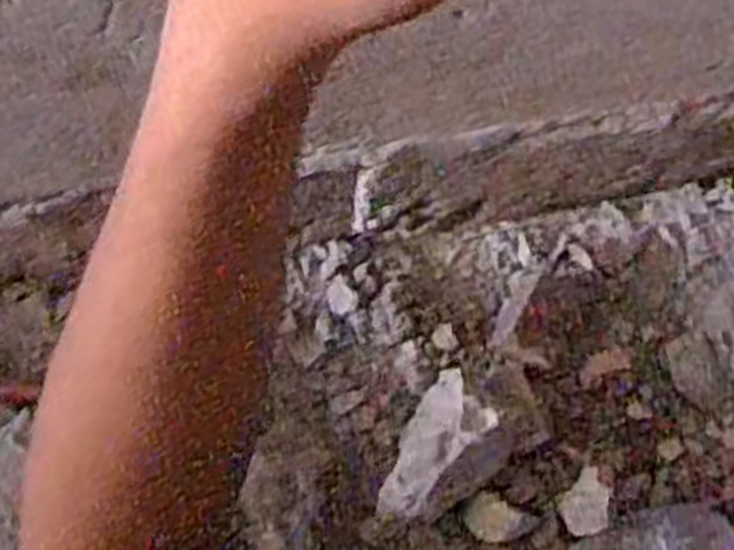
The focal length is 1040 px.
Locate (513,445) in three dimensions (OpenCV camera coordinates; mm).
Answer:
(105, 123, 752)

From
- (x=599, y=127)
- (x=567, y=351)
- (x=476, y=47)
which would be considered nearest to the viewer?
(x=476, y=47)

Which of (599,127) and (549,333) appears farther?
(549,333)

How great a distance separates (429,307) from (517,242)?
0.293ft

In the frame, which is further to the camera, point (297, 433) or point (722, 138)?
point (722, 138)

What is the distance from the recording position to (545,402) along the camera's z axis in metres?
0.763

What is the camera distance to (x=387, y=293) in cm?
80.1

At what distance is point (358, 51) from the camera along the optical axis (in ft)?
1.920

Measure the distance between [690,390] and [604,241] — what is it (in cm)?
13.2

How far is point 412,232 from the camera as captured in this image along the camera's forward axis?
2.678 ft

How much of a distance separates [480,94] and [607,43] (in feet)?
0.271

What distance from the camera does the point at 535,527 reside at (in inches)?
28.89

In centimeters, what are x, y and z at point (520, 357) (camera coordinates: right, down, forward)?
(11.4, 6.1, 77.5)

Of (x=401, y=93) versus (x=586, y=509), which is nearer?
(x=401, y=93)

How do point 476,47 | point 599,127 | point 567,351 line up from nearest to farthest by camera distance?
point 476,47
point 599,127
point 567,351

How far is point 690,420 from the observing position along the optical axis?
2.531ft

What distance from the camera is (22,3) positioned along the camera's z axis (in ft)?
1.625

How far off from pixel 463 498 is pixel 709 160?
1.113 ft

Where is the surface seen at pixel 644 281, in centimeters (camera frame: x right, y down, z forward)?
(21.5, 0.5, 81.1)

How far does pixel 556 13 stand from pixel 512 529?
1.170ft

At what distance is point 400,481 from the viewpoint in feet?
2.331

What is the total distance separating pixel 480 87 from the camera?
649 millimetres

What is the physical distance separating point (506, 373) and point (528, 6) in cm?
30.2
